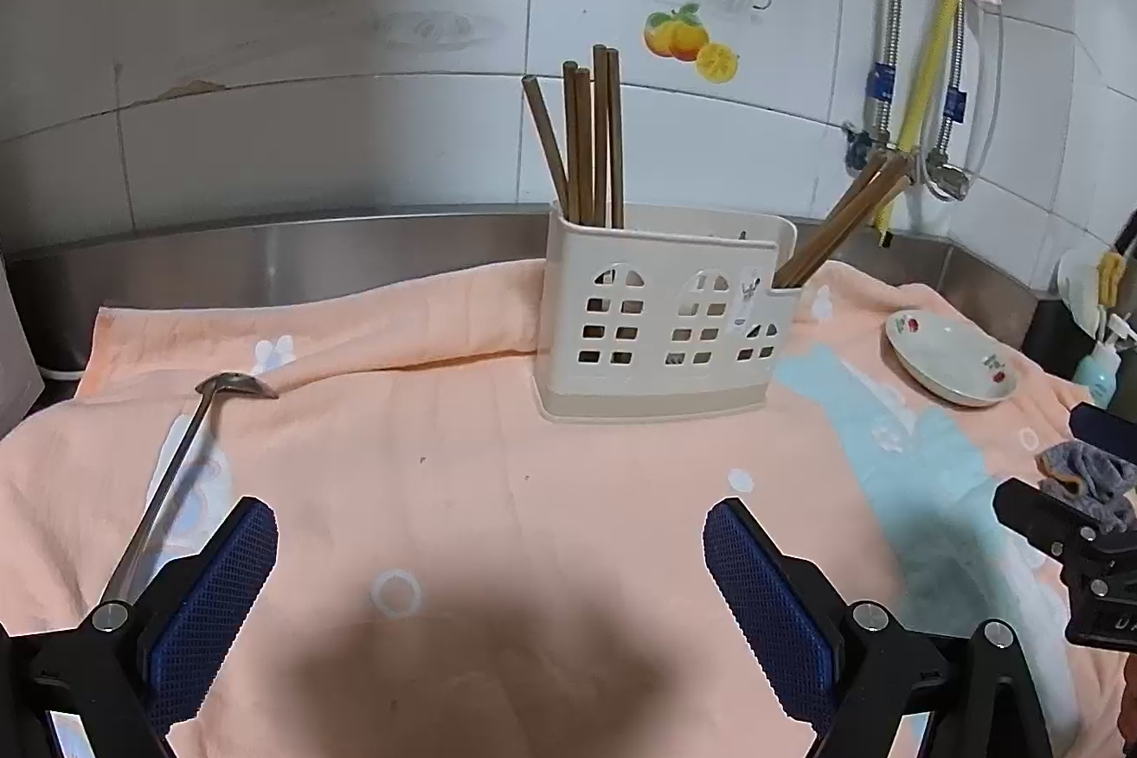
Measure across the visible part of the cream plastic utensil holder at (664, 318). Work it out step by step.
Physical size ≈ 15.2 cm
Opposite edges: (661, 418), (675, 208)
Apparent size = √((675 − 661)² + (418 − 208)²) = 210 px
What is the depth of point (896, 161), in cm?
22.3
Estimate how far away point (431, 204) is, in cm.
41.6
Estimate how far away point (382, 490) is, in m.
0.304
